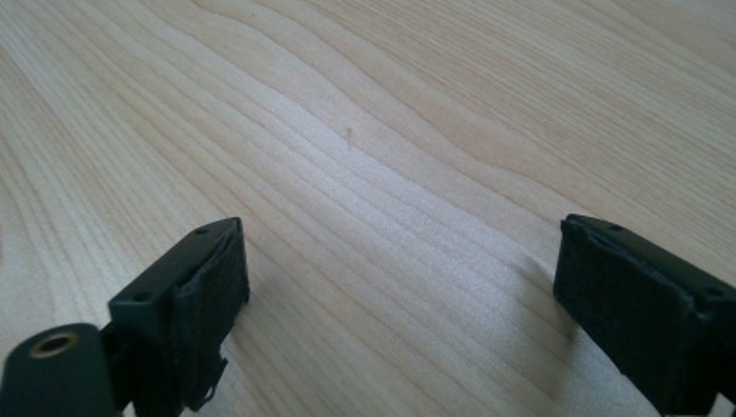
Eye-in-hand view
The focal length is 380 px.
[request] Relative to the camera, is the spot at pixel (x=542, y=297) farther off than the spot at pixel (x=690, y=115)? Return JSON.
[reply] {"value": false}
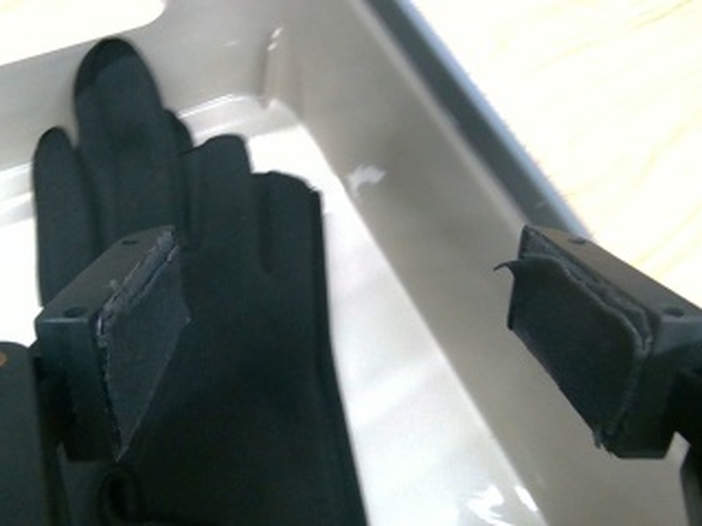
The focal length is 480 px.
[request] Relative to the camera, is the glove located at (x=211, y=329) farther off than the spot at pixel (x=657, y=257)? Return JSON.
[reply] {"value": false}
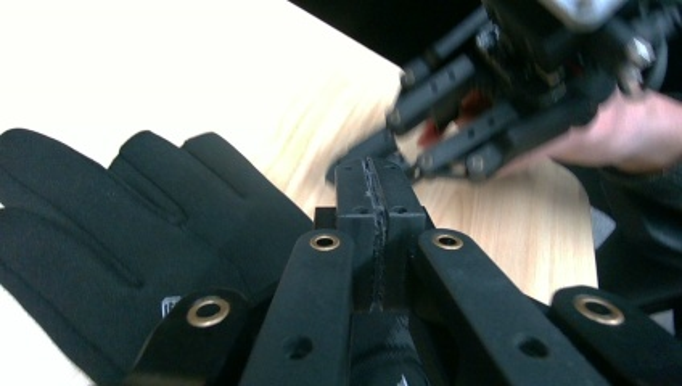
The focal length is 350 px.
[request] Relative to the camera, is the gloves located at (x=121, y=234) farther off than the spot at pixel (x=264, y=171)? Return JSON.
[reply] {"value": false}
